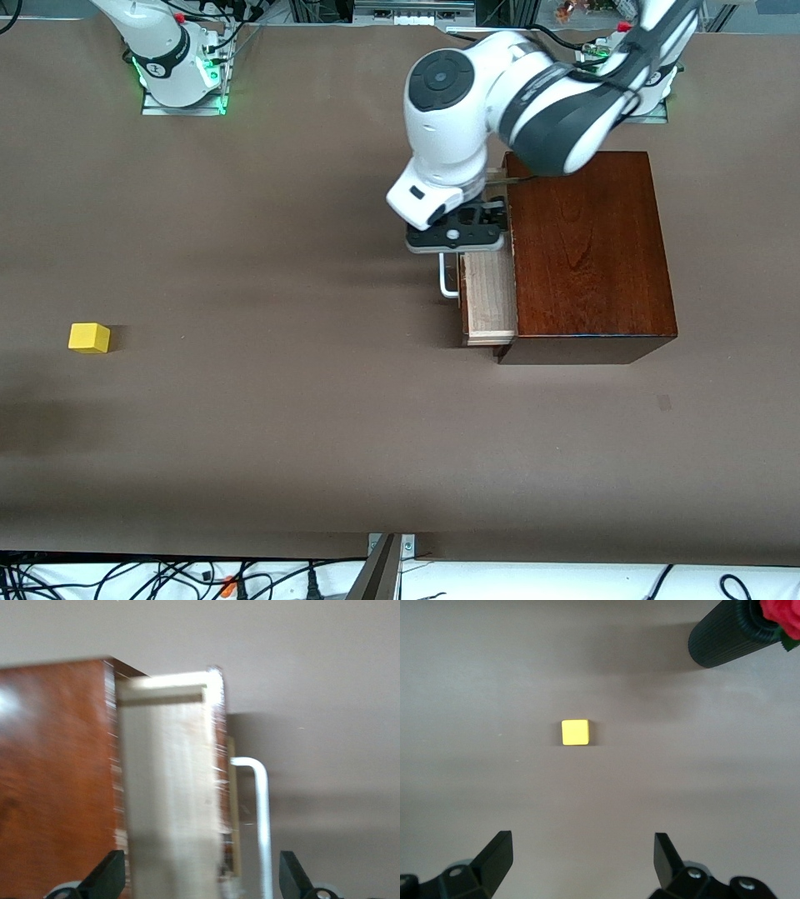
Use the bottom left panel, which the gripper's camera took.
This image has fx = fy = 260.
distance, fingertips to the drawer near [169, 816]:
0.103 m
